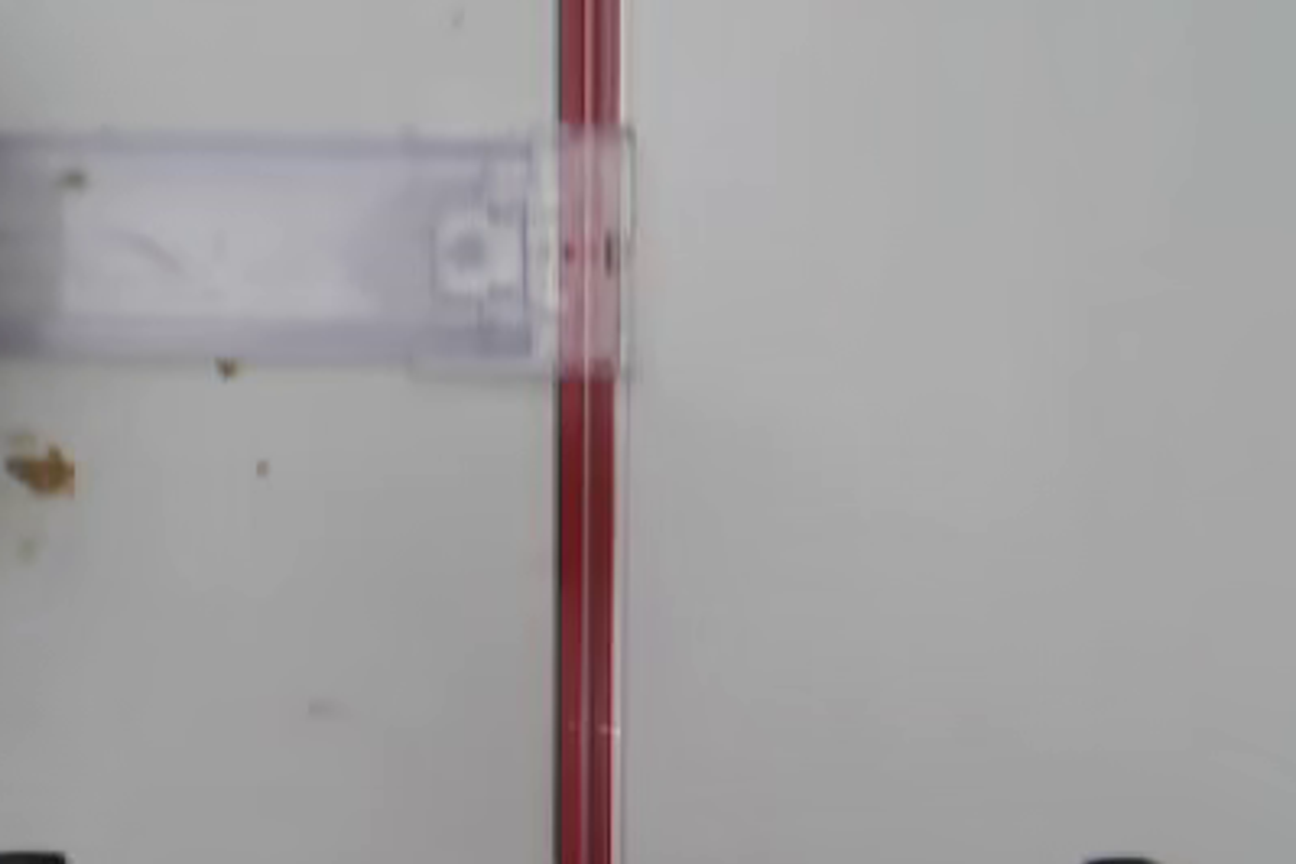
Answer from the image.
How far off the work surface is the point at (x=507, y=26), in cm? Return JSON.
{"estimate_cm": 0.0}

